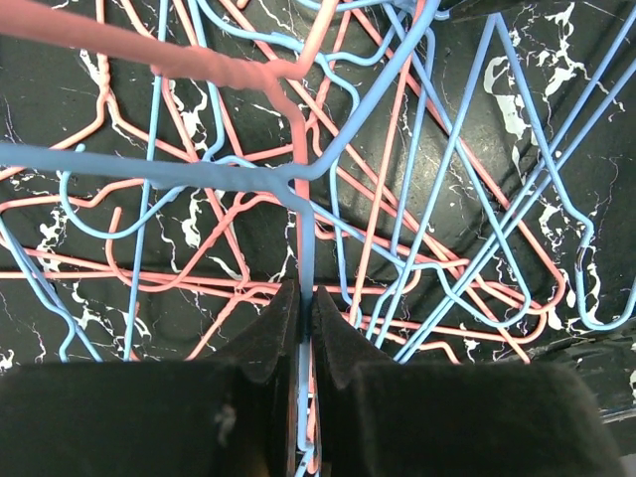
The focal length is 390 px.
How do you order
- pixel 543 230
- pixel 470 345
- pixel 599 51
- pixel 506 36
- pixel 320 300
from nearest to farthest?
1. pixel 320 300
2. pixel 506 36
3. pixel 599 51
4. pixel 543 230
5. pixel 470 345

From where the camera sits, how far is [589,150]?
0.804 feet

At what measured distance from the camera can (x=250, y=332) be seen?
9.4cm

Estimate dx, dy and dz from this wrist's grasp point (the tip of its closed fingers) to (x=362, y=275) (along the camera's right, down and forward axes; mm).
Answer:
(35, 4, 107)

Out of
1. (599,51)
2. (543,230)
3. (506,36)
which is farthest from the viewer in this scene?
(543,230)

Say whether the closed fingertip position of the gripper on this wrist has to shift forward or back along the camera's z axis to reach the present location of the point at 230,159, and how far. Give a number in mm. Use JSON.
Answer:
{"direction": "forward", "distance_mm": 88}

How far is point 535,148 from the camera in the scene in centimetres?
24.5

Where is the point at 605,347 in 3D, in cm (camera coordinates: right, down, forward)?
(23.2, 8.4, 30.3)

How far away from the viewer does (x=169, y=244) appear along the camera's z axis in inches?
10.61

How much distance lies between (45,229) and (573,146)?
0.35 meters

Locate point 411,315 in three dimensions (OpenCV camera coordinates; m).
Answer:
(0.075, 0.055, 0.290)

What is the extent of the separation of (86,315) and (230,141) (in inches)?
6.86

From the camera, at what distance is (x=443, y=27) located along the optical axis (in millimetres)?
220

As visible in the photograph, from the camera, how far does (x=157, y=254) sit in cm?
27.2

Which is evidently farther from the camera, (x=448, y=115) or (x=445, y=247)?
(x=445, y=247)

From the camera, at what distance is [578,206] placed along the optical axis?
259 mm

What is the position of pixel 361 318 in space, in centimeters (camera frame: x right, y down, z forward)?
(3.6, 5.5, 28.0)

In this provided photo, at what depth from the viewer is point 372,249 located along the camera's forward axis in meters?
0.27

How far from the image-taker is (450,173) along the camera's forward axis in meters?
0.25

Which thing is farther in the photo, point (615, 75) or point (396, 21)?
point (615, 75)

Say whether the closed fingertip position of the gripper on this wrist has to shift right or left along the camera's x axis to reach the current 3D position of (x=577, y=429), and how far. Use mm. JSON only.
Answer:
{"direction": "right", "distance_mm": 22}

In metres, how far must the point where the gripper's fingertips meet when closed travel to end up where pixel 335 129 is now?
0.12

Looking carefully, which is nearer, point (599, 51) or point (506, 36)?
point (506, 36)

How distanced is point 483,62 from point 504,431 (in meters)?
0.25

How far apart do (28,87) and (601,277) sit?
0.40 meters

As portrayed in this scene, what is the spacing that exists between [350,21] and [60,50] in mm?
169
